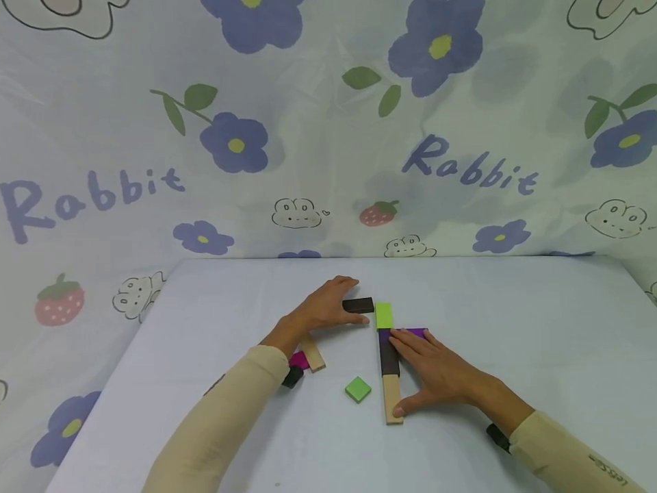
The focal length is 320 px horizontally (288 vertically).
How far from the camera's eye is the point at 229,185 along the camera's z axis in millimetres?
573

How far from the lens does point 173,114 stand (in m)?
0.487

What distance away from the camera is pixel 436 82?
15.94 inches

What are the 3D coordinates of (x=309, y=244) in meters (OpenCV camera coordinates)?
(-0.040, -0.005, 0.699)

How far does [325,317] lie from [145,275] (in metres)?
0.376

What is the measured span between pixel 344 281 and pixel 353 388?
203 millimetres

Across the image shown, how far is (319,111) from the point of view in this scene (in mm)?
445

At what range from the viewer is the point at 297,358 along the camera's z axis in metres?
0.540

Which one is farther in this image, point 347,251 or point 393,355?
point 347,251

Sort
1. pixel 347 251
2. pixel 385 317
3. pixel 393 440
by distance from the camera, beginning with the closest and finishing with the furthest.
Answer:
pixel 393 440, pixel 385 317, pixel 347 251

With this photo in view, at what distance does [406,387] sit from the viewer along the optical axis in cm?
50.1

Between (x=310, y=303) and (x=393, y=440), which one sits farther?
(x=310, y=303)

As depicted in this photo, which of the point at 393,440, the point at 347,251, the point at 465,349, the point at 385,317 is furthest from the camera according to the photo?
the point at 347,251

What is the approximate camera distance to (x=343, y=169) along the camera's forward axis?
1.718ft

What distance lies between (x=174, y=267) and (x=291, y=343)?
1.316 ft

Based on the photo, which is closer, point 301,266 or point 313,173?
point 313,173

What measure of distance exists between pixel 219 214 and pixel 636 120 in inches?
28.12

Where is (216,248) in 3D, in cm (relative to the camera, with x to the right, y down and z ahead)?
(-23.9, 0.6, 72.6)

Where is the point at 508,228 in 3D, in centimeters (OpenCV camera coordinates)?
(37.4, -4.1, 62.4)

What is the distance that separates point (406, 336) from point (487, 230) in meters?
0.307

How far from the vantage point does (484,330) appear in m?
0.541

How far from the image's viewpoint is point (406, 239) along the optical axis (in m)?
0.667

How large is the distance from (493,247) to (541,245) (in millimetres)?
106
